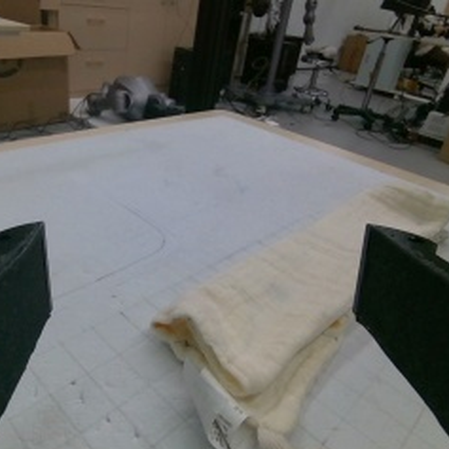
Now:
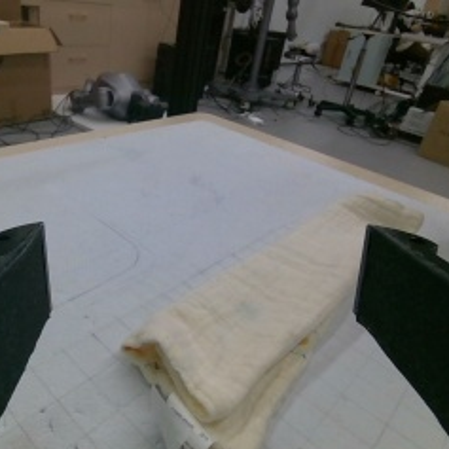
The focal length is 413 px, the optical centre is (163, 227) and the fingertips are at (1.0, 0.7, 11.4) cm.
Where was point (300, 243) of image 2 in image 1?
[327, 230]
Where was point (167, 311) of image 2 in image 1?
[197, 290]
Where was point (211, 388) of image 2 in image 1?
[244, 364]
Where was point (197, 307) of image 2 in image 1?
[227, 288]
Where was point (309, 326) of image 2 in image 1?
[342, 308]
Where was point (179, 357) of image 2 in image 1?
[211, 332]
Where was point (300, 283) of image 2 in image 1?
[330, 267]
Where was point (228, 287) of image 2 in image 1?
[257, 269]
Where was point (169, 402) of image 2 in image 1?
[202, 376]
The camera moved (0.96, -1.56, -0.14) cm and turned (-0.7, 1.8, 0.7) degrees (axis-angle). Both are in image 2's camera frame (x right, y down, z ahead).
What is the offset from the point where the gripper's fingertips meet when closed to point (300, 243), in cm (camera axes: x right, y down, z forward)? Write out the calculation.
Same point in image 1: (327, 230)
Lens distortion: small
Corrected for the turn = (327, 230) rotated by (0.7, -1.8, -0.7) degrees = (312, 223)
Disparity in y = 223 - 243 = -20 px
Pixels from centre = 223 - 227 = -4 px
Depth = (focal length * move down - pixels from centre * move ahead) / disparity = (413 * (-1.56) - (-4) * (-0.14)) / (-20) = (-644.28 - 0.56) / (-20) = -644.84 / (-20) = 32.2 cm
Right of the camera = (x - centre x) * depth / focal length = (300 - 163) * 32.2 / 413 = 10.7 cm
Down from the camera = (y - centre y) * depth / focal length = (243 - 227) * 32.2 / 413 = 1.2 cm
From the fingertips = (right, down, depth) - fingertips = (10.7, 1.2, 32.2) - (1.0, 0.7, 11.4) = (9.7, 0.5, 20.8) cm
If I closed now, would that point be between the fingertips? no
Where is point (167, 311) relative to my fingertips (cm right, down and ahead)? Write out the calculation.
Same point in image 1: (197, 290)
Lens distortion: small
Corrected for the turn = (197, 290) rotated by (0.7, -1.8, -0.7) degrees = (185, 284)
Disparity in y = 284 - 311 = -27 px
Pixels from centre = 284 - 227 = 57 px
Depth = (focal length * move down - pixels from centre * move ahead) / disparity = (413 * (-1.56) - 57 * (-0.14)) / (-27) = (-644.28 - (-7.98)) / (-27) = -636.3 / (-27) = 23.6 cm
Right of the camera = (x - centre x) * depth / focal length = (167 - 163) * 23.6 / 413 = 0.2 cm
Down from the camera = (y - centre y) * depth / focal length = (311 - 227) * 23.6 / 413 = 4.8 cm
From the fingertips = (right, down, depth) - fingertips = (0.2, 4.8, 23.6) - (1.0, 0.7, 11.4) = (-0.8, 4.1, 12.2) cm
If I closed now, would that point be between the fingertips? no
